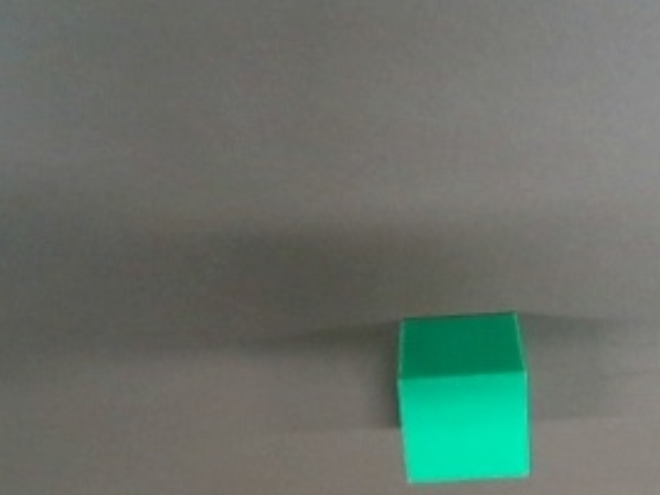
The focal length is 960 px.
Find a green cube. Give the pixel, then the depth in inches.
(464, 400), 9.5 in

